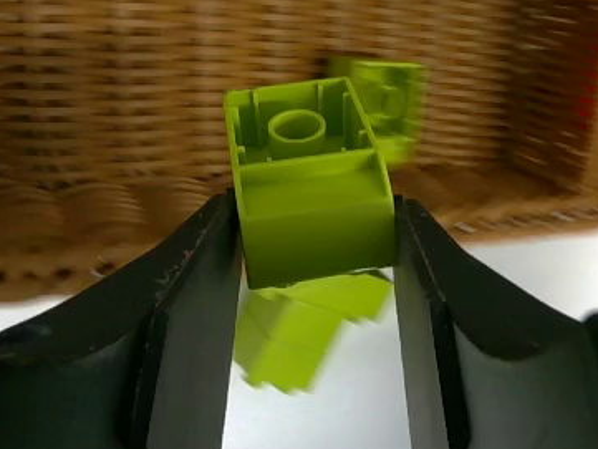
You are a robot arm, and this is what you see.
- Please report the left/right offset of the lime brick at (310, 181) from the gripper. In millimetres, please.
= left: 1
